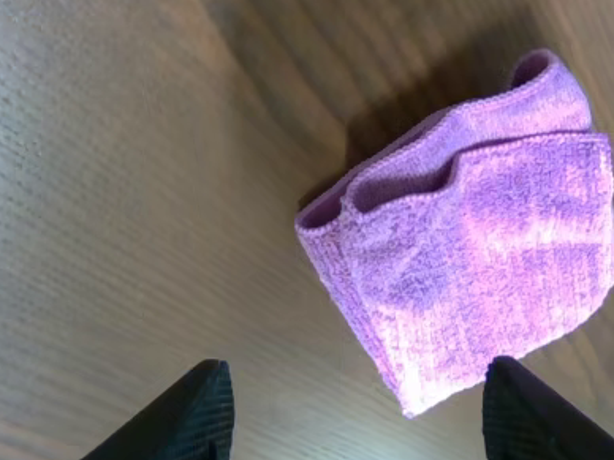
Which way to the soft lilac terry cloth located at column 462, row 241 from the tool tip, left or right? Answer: Right.
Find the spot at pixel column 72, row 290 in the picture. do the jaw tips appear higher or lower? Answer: In the picture, the jaw tips appear lower than the spot at pixel column 72, row 290.
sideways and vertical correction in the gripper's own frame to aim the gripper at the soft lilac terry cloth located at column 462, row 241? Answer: Move the gripper 1.9 in to the right and 1.6 in down.
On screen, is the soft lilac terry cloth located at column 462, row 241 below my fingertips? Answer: No.
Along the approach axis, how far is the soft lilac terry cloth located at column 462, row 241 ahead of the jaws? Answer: Close to 4.8 in.
